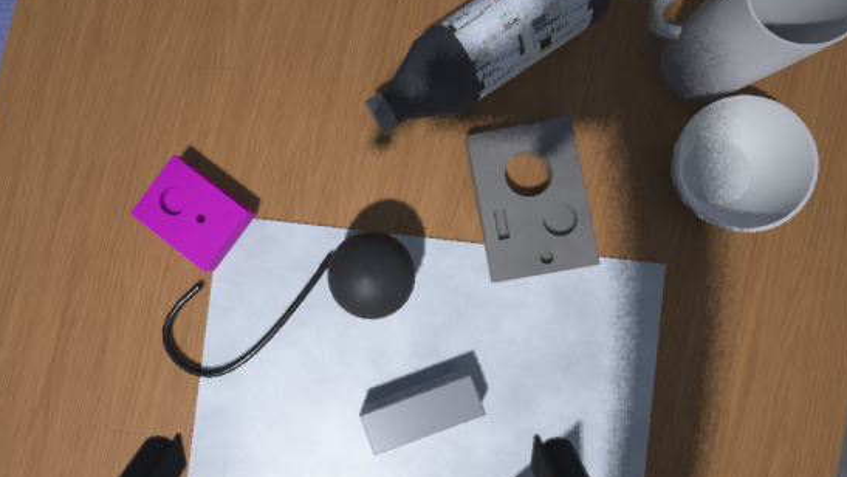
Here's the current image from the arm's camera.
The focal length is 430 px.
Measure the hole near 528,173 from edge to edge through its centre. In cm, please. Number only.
3.7
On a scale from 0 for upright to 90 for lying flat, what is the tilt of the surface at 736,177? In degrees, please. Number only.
90
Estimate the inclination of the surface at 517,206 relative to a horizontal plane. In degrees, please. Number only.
0
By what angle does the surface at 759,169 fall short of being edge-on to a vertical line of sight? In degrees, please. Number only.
53
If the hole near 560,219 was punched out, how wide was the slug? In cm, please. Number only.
2.7
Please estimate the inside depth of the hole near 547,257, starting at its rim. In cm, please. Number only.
0.7
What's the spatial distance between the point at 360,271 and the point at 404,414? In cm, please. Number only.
12.1
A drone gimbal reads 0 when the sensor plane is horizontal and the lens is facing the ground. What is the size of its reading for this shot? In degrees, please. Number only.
4
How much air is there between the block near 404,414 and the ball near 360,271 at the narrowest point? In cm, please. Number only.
6.5
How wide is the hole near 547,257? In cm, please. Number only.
1.0
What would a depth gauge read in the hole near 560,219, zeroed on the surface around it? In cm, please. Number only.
0.8
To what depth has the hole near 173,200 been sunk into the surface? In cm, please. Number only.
0.5
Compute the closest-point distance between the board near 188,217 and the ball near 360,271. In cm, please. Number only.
8.1
